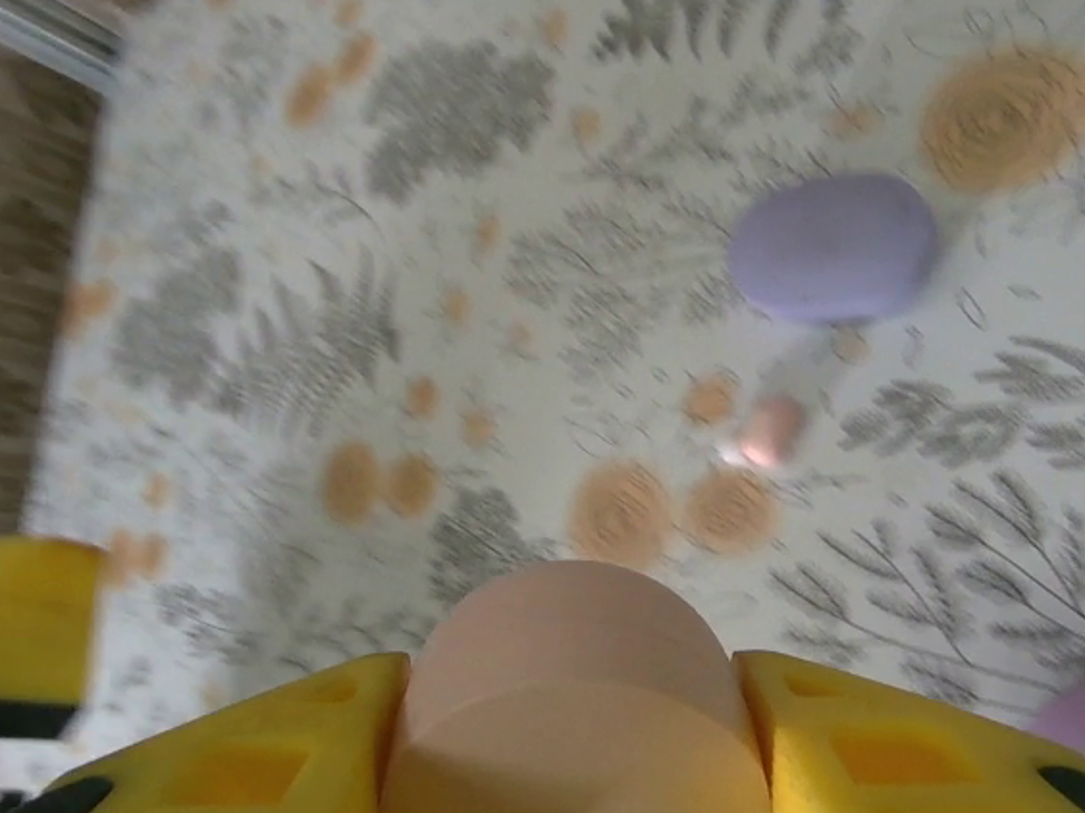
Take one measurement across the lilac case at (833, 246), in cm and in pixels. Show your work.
True size ≈ 4.3 cm
Edge pixels: (833, 176), (833, 322)
Size in the image = 322 − 176 = 146 px
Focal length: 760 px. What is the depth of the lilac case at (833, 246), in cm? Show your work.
Distance = focal length × true size / size in the image = 760 × 4.3 / 146 = 22.4 cm
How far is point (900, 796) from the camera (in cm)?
6.0
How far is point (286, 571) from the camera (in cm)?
36.9
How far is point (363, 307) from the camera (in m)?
0.37
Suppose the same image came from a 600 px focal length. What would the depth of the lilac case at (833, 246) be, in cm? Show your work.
Distance = focal length × true size / size in the image = 600 × 4.3 / 146 = 17.7 cm
